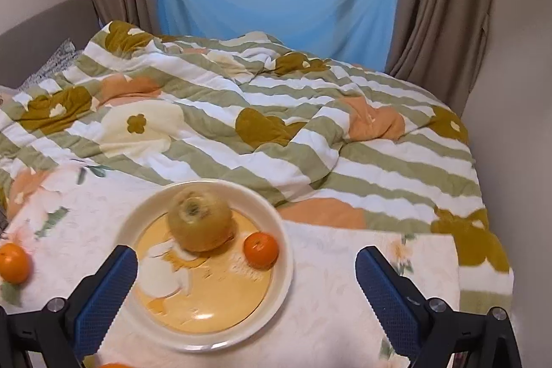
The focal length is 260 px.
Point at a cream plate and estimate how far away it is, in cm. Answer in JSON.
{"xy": [240, 198], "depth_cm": 31.4}
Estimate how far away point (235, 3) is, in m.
1.201
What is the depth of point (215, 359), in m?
0.211
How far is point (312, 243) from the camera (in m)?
0.304
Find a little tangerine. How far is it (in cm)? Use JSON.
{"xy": [261, 250], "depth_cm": 25.9}
